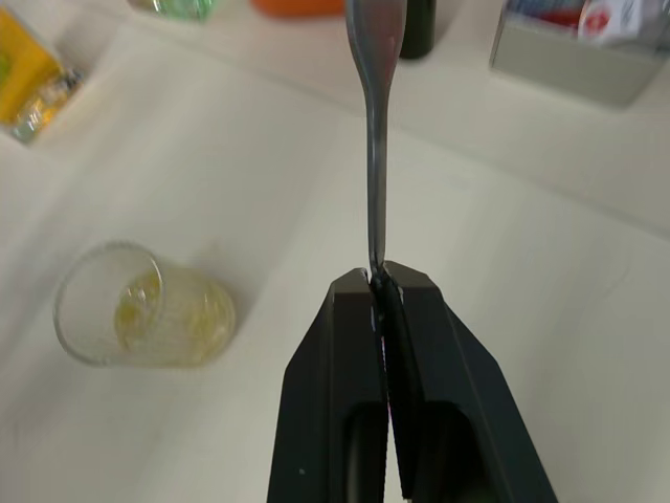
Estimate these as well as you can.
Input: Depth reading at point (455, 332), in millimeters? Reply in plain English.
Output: That's 69 mm.
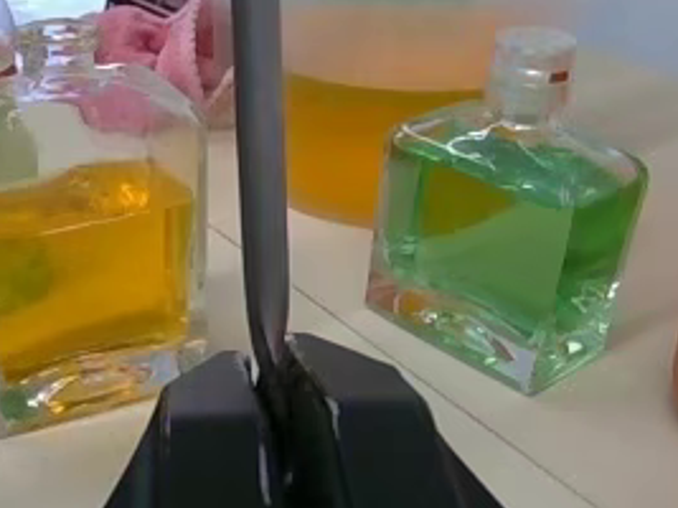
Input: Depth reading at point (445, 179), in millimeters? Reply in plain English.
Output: That's 415 mm.
